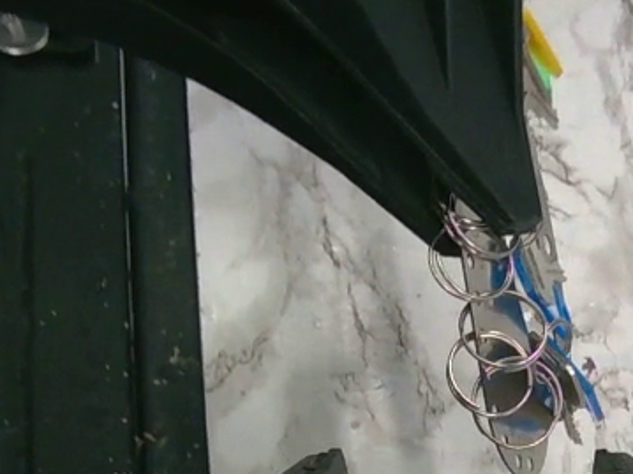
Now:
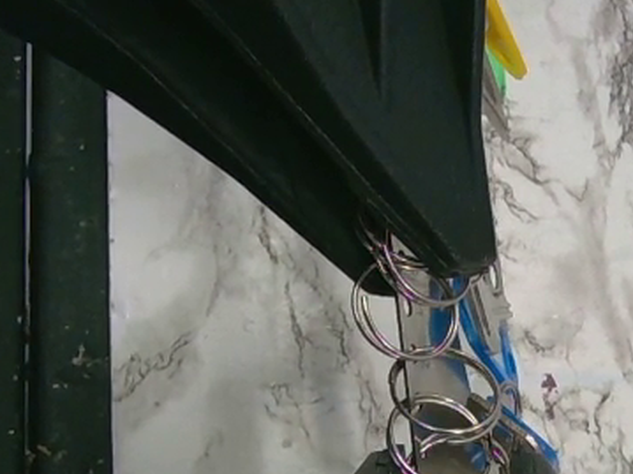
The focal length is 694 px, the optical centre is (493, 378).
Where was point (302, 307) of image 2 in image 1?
[363, 305]
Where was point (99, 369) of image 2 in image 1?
[192, 366]
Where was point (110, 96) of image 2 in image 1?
[194, 130]
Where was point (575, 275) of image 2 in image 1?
[609, 266]
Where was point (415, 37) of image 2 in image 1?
[455, 57]
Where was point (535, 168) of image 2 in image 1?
[566, 170]
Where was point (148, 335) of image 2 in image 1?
[233, 334]
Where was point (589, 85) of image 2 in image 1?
[614, 92]
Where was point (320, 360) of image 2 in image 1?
[380, 351]
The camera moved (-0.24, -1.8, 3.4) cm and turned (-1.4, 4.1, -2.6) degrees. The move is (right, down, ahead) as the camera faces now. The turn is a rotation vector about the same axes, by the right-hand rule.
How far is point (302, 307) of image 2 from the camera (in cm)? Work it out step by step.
In image 1: (363, 305)
Lens distortion: small
Without the rotation = (363, 305) rotated by (1.4, -4.1, 2.6) degrees = (314, 279)
Disparity in y = 279 - 307 = -28 px
Pixels from centre = 279 - 378 = -99 px
Depth = (focal length * move down - pixels from centre * move ahead) / disparity = (694 * (-1.8) - (-99) * 3.4) / (-28) = (-1249.2 - (-336.6)) / (-28) = -912.6 / (-28) = 32.6 cm
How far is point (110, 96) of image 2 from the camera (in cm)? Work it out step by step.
In image 1: (194, 130)
Lens distortion: too large to triangulate
Depth by eye ≈ 32.0 cm
